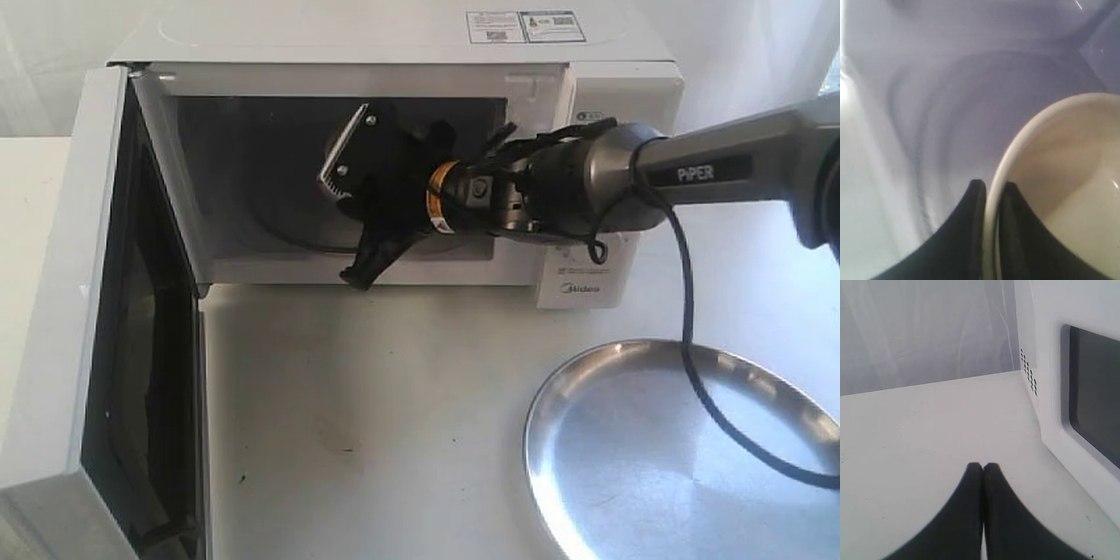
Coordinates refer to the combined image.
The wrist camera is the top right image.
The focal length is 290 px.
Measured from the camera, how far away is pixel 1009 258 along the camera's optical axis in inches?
2.83

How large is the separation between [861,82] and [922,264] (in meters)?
0.194

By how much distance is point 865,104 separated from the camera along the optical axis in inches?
8.86

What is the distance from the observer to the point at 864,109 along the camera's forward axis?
0.736ft

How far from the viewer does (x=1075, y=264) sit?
2.59 inches

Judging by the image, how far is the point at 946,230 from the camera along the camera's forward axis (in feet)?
0.267

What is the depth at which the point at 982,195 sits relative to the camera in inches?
4.07

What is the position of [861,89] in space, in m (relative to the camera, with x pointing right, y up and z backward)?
(-0.091, 0.039, -0.226)

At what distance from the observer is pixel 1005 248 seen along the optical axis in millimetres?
81

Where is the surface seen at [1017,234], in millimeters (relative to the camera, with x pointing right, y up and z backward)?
(10, -26, -80)

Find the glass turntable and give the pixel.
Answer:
(954,116)

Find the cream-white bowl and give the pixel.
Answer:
[1087,193]

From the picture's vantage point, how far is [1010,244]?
0.251 ft
